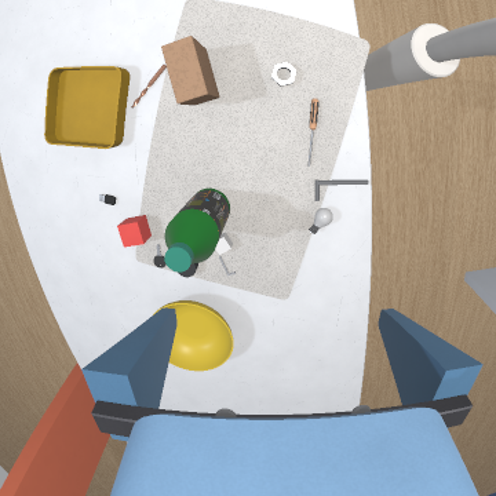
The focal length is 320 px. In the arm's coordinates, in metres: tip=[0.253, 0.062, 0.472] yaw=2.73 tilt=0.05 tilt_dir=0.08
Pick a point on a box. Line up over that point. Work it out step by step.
Box: pixel (190, 72)
Where the gripper would land: (275, 165)
Offset right in the image: about -0.106 m
Offset up in the image: about 0.133 m
Image right, in the arm's axes = (cos(yaw), sin(yaw)) = (cos(2.73), sin(2.73)) = (-0.916, 0.400)
Image up, in the arm's axes = (-sin(yaw), cos(yaw)) = (-0.400, -0.916)
Move = offset right * image right + offset up * image up = -0.106 * (-0.916, 0.400) + 0.133 * (-0.400, -0.916) = (0.044, -0.164) m
New position = tip + move = (0.253, 0.062) + (0.044, -0.164) = (0.297, -0.102) m
Length of the move = sqrt(0.044^2 + (-0.164)^2) = 0.170 m
Lined up to begin with (within 0.02 m)? 0.170 >= 0.02, so no
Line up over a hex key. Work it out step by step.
Hex key: pixel (334, 182)
Where the gripper would land: (275, 165)
Offset right in the image: about 0.093 m
Offset up in the image: about -0.021 m
Image right, in the arm's axes = (cos(yaw), sin(yaw)) = (cos(2.73), sin(2.73)) = (-0.916, 0.400)
Image up, in the arm's axes = (-sin(yaw), cos(yaw)) = (-0.400, -0.916)
Move = offset right * image right + offset up * image up = 0.093 * (-0.916, 0.400) + (-0.021) * (-0.400, -0.916) = (-0.077, 0.056) m
New position = tip + move = (0.253, 0.062) + (-0.077, 0.056) = (0.176, 0.118) m
Length of the move = sqrt((-0.077)^2 + 0.056^2) = 0.095 m
Lined up to begin with (within 0.02 m)? 0.095 >= 0.02, so no
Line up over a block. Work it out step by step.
Block: pixel (134, 230)
Where the gripper would land: (275, 165)
Offset right in the image: about -0.224 m
Offset up in the image: about -0.100 m
Image right, in the arm's axes = (cos(yaw), sin(yaw)) = (cos(2.73), sin(2.73)) = (-0.916, 0.400)
Image up, in the arm's axes = (-sin(yaw), cos(yaw)) = (-0.400, -0.916)
Move = offset right * image right + offset up * image up = -0.224 * (-0.916, 0.400) + (-0.100) * (-0.400, -0.916) = (0.245, 0.002) m
New position = tip + move = (0.253, 0.062) + (0.245, 0.002) = (0.498, 0.064) m
Length of the move = sqrt(0.245^2 + 0.002^2) = 0.245 m
Lined up to begin with (within 0.02 m)? 0.245 >= 0.02, so no
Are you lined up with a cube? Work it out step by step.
Cube: pixel (223, 244)
Where the gripper would land: (275, 165)
Offset right in the image: about -0.078 m
Offset up in the image: about -0.126 m
Image right, in the arm's axes = (cos(yaw), sin(yaw)) = (cos(2.73), sin(2.73)) = (-0.916, 0.400)
Image up, in the arm's axes = (-sin(yaw), cos(yaw)) = (-0.400, -0.916)
Move = offset right * image right + offset up * image up = -0.078 * (-0.916, 0.400) + (-0.126) * (-0.400, -0.916) = (0.122, 0.084) m
New position = tip + move = (0.253, 0.062) + (0.122, 0.084) = (0.375, 0.146) m
Length of the move = sqrt(0.122^2 + 0.084^2) = 0.148 m
Lined up (within 0.02 m)? 0.148 >= 0.02, so no
